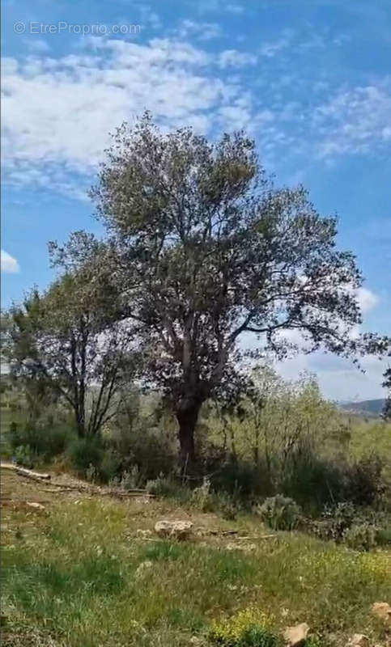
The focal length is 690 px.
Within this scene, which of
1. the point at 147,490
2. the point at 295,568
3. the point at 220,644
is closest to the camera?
the point at 220,644

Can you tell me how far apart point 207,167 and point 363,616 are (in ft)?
25.2

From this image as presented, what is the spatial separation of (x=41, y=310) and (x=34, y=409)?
7.00 ft

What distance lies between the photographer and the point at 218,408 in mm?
11953

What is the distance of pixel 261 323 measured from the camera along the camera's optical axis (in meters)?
11.5

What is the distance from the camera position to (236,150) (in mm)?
10422

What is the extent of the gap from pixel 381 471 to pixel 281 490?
1546mm

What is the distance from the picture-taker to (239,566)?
17.0 ft

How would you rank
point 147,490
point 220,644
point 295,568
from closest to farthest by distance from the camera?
1. point 220,644
2. point 295,568
3. point 147,490

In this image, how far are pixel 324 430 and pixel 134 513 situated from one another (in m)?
4.17

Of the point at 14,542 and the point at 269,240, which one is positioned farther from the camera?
the point at 269,240

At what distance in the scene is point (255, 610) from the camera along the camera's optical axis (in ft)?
14.4

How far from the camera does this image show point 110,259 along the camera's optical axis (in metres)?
11.4

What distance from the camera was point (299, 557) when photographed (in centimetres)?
579

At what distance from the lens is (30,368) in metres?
13.4

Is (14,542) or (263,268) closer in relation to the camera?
(14,542)

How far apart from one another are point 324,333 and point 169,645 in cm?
803

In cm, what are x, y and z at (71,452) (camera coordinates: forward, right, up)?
(1198, -216, -225)

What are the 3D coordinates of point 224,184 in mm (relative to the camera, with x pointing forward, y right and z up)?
(10805, 459, 2185)

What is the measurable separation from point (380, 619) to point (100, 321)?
8.13 meters

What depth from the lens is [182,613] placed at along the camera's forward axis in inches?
166

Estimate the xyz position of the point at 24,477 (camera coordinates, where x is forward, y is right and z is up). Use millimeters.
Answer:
(10828, -2694, -2432)
